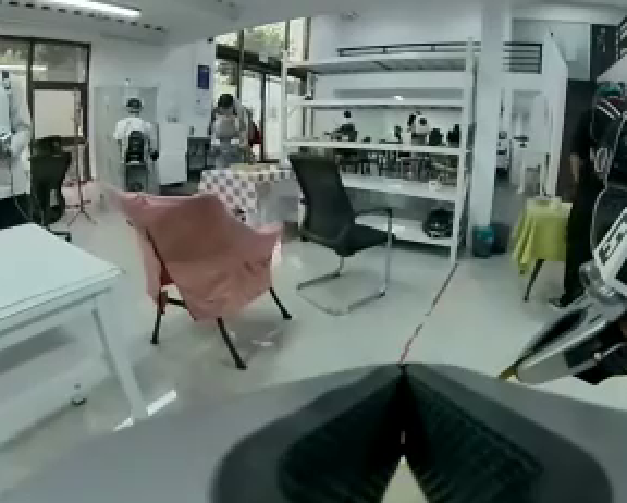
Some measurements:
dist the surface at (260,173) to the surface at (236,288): 1.33 meters
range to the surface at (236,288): 1.44 meters
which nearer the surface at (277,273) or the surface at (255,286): The surface at (255,286)
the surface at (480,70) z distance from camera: 2.35 meters
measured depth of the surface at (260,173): 2.52 meters
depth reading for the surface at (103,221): 3.83 meters
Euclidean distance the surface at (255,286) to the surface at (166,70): 4.29 meters
